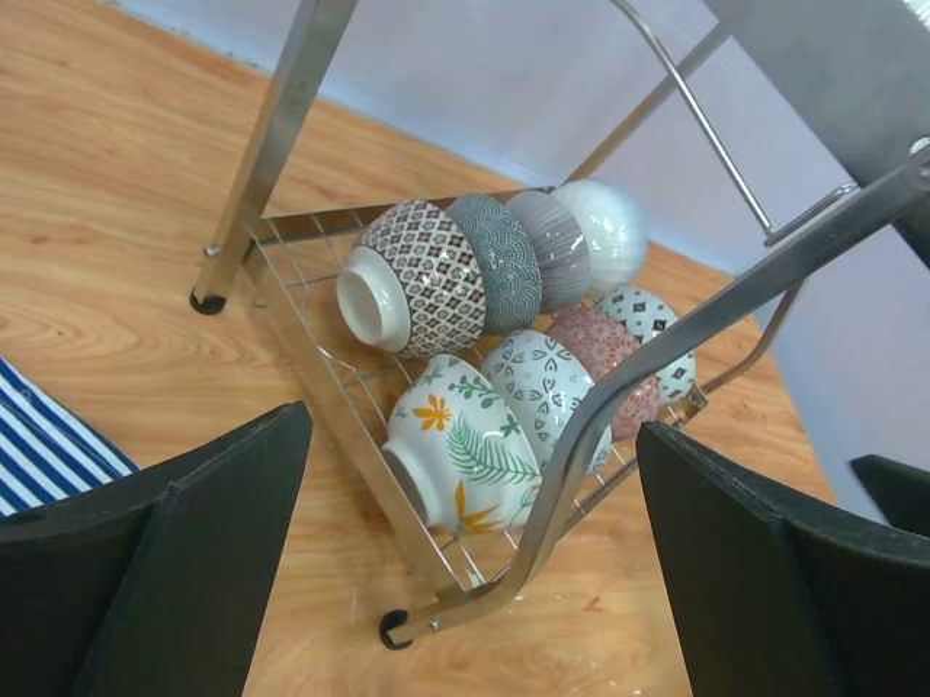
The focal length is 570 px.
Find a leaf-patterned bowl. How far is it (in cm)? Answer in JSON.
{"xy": [457, 450], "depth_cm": 30.0}
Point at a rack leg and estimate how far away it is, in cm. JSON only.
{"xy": [321, 21], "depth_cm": 23.7}
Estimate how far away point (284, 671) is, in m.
0.317
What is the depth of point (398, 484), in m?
0.333
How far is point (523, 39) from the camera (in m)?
0.597
